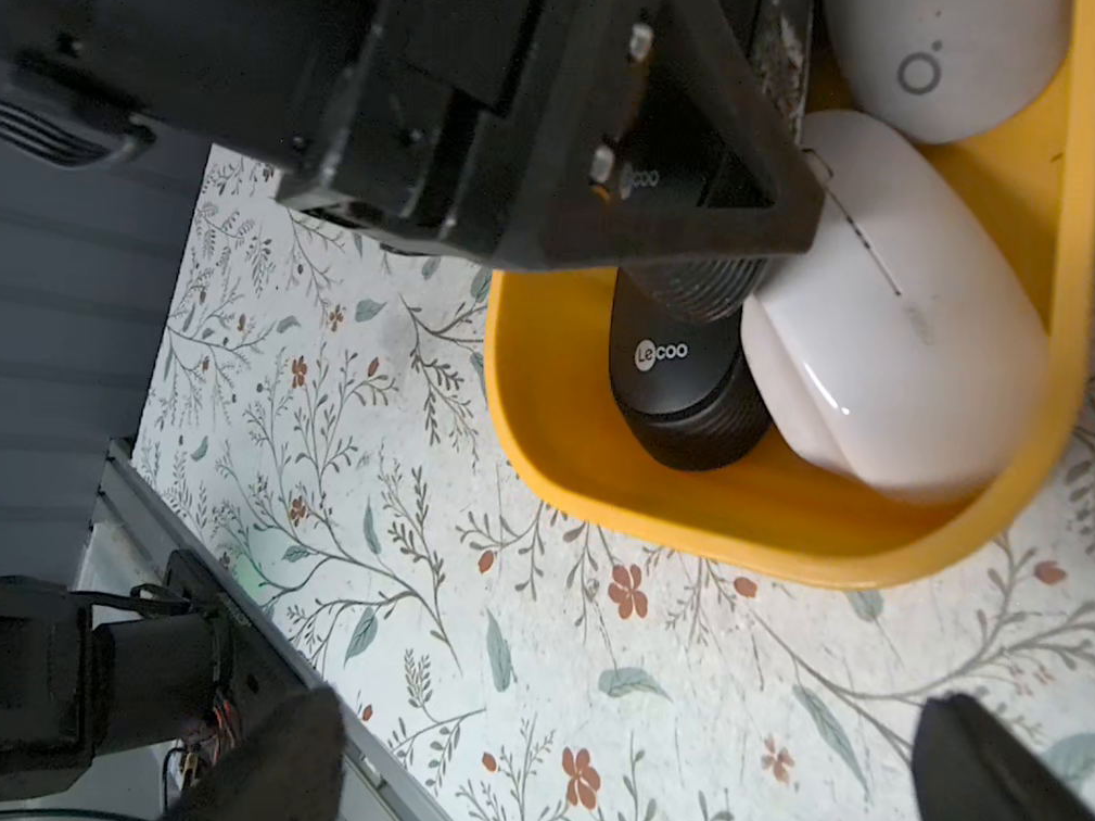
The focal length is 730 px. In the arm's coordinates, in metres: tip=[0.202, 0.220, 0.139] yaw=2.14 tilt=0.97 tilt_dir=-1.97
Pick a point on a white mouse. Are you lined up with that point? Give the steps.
White mouse: at (894, 343)
Going straight down, the gripper lands at: (958, 637)
Gap right in the image ~ 0.008 m, after correcting for the viewing angle (in raw pixels, the point is left of the landing spot)
Gap up in the image ~ 0.064 m
Image right, in the arm's axes = (cos(yaw), sin(yaw)) = (cos(2.14), sin(2.14)) = (-0.539, 0.842)
Image up, in the arm's axes = (-sin(yaw), cos(yaw)) = (-0.842, -0.539)
Move = gap right * image right + gap up * image up = 0.008 * (-0.539, 0.842) + 0.064 * (-0.842, -0.539) = (-0.058, -0.028) m
New position = tip + move = (0.202, 0.220) + (-0.058, -0.028) = (0.144, 0.192) m
Length of the move = sqrt((-0.058)**2 + (-0.028)**2) = 0.064 m
Lined up (within 0.02 m)? 0.064 >= 0.02, so no
